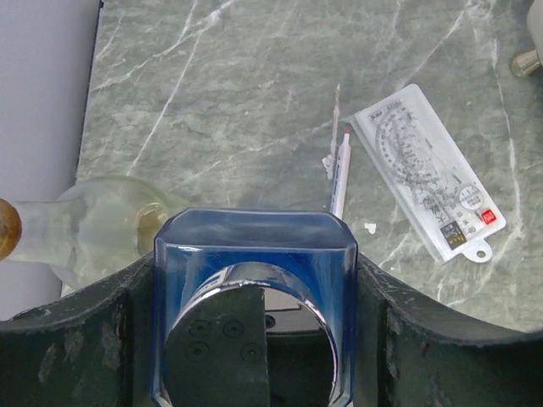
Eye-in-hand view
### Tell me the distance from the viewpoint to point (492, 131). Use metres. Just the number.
0.375

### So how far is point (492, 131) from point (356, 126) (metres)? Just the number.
0.140

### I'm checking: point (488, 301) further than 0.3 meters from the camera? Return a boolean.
true

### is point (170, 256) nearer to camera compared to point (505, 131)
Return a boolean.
true

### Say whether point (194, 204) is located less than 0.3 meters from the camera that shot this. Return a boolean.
false

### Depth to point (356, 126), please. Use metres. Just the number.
0.384

